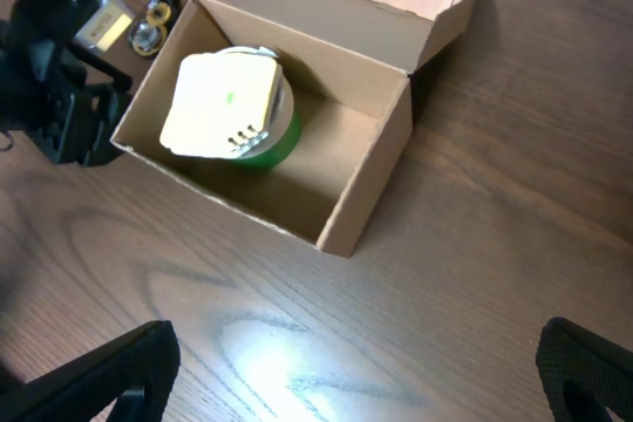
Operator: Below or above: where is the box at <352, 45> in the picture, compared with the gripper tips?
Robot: The box at <352, 45> appears above the gripper tips in the picture.
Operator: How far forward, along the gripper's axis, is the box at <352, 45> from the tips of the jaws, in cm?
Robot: Close to 22.1 centimetres.
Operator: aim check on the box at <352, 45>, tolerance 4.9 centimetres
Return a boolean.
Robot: false
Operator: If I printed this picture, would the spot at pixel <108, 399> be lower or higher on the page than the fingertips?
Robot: In the picture, the spot at pixel <108, 399> appears lower than the fingertips.
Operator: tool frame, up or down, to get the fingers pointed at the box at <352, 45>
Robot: It's up.
